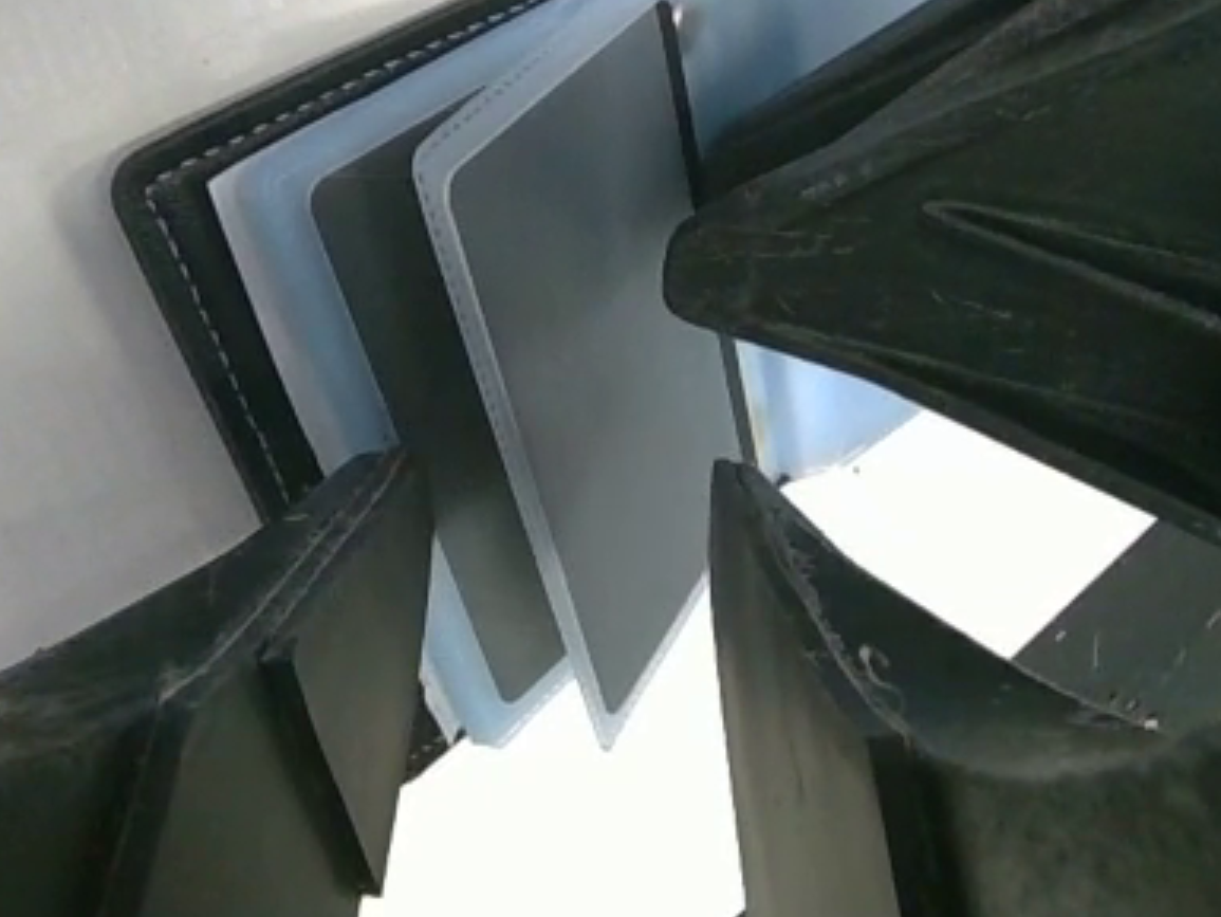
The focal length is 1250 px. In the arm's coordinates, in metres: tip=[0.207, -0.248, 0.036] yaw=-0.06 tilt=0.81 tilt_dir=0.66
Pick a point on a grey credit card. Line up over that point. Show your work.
Grey credit card: pixel (366, 201)
Spot straight below the gripper: (519, 445)
Error right in the image ≈ -0.015 m
Error up in the image ≈ 0.033 m
Image right, in the arm's axes = (cos(yaw), sin(yaw)) = (cos(-0.06), sin(-0.06)) = (0.998, -0.060)
Image up, in the arm's axes = (-sin(yaw), cos(yaw)) = (0.060, 0.998)
Move = error right × image right + error up × image up = -0.015 × (0.998, -0.060) + 0.033 × (0.060, 0.998) = (-0.013, 0.034) m
Target = tip + move = (0.207, -0.248) + (-0.013, 0.034) = (0.194, -0.214) m
Distance to move = √((-0.013)² + 0.034²) = 0.036 m
Lined up before the move (within 0.02 m)? 0.036 ≥ 0.02, so no
